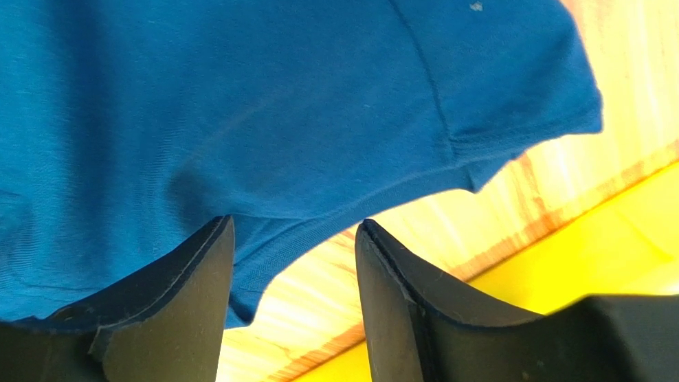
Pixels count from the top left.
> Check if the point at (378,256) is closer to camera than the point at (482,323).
no
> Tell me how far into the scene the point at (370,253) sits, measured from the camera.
approx. 118 millimeters
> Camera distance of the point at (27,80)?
approx. 123 millimeters
